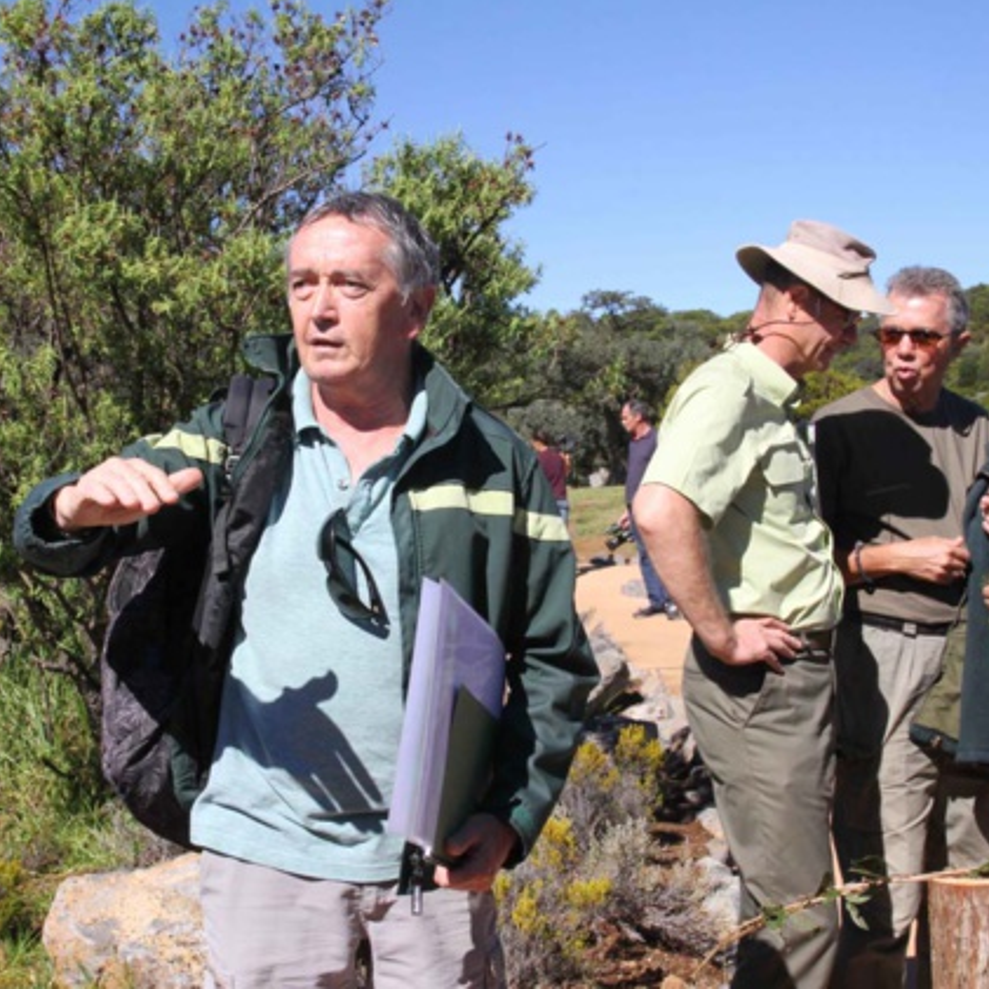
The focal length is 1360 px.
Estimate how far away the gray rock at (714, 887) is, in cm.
457.4
